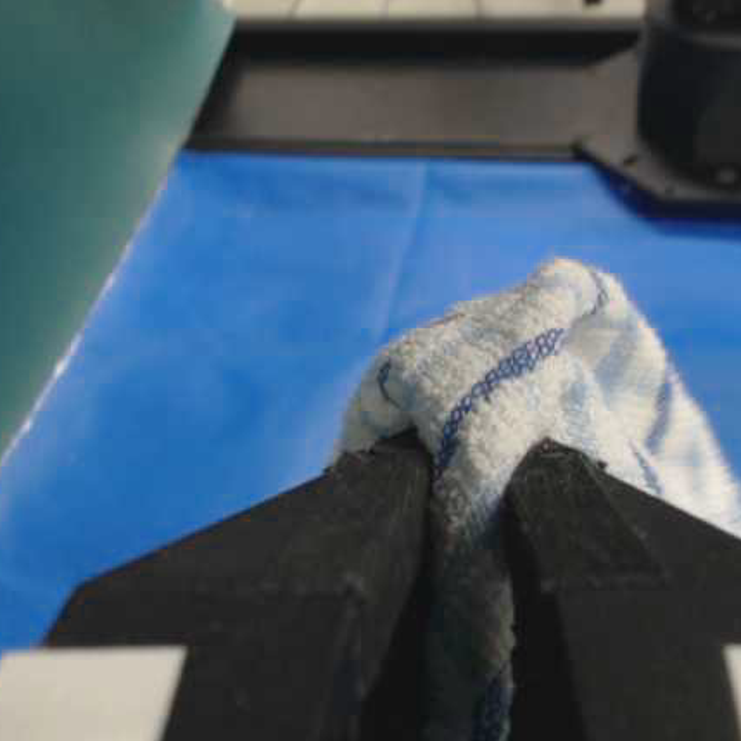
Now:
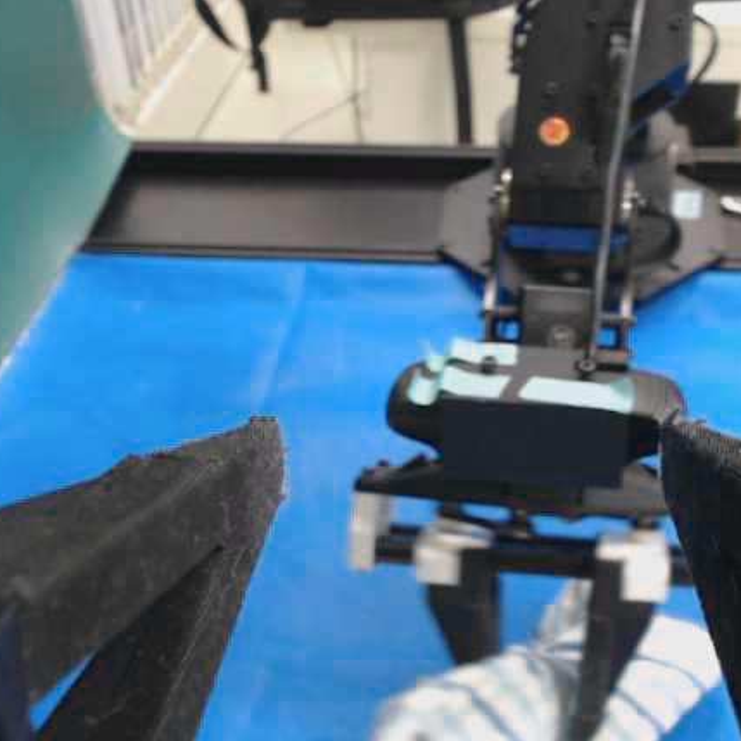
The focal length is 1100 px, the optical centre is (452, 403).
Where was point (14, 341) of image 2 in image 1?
[118, 256]
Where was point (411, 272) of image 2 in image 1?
[544, 172]
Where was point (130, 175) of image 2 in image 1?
[233, 59]
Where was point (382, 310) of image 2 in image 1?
[513, 218]
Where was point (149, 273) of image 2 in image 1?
[257, 176]
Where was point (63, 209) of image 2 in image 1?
[164, 104]
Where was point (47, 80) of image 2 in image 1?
out of view
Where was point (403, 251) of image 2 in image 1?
[534, 146]
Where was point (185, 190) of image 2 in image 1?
[294, 76]
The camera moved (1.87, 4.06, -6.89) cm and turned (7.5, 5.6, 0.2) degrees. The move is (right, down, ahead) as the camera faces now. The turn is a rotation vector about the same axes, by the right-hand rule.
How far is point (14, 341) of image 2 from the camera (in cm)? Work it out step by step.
Match in image 1: (118, 256)
Lens distortion: small
With the camera's turn undone = (118, 256) rotated by (-7.5, -5.6, -0.2) degrees = (0, 400)
Parallax in y = 400 - 341 = 59 px
Pixels from centre = 400 - 403 = -3 px
Depth = (focal length × move down - pixels from centre × move ahead) / parallax = (1100 × 4.06 - (-3) × (-6.89)) / 59 = (4466 - 20.67) / 59 = 4445.33 / 59 = 75.3 cm
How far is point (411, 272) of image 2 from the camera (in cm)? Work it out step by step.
Match in image 1: (544, 172)
Lens distortion: small
With the camera's turn undone = (544, 172) rotated by (-7.5, -5.6, -0.2) degrees = (435, 320)
Parallax in y = 320 - 272 = 48 px
Pixels from centre = 320 - 403 = -83 px
Depth = (focal length × move down - pixels from centre × move ahead) / parallax = (1100 × 4.06 - (-83) × (-6.89)) / 48 = (4466 - 571.87) / 48 = 3894.13 / 48 = 81.1 cm
